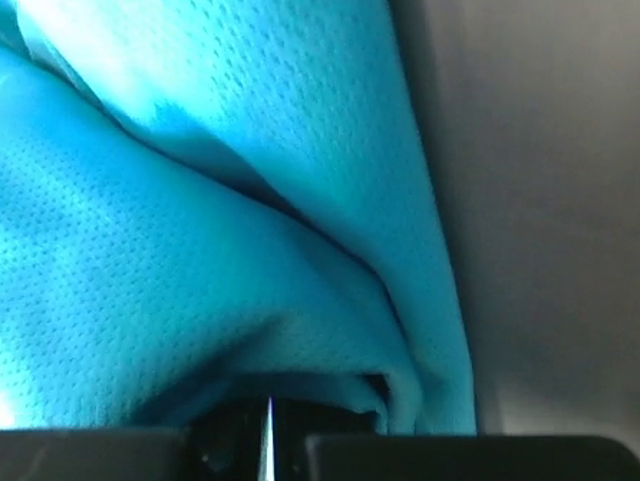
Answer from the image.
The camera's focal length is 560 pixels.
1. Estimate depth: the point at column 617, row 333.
0.067 m
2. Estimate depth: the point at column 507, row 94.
0.060 m
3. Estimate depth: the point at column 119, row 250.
0.088 m
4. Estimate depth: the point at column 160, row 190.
0.093 m
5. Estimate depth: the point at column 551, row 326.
0.075 m
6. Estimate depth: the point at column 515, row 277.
0.075 m
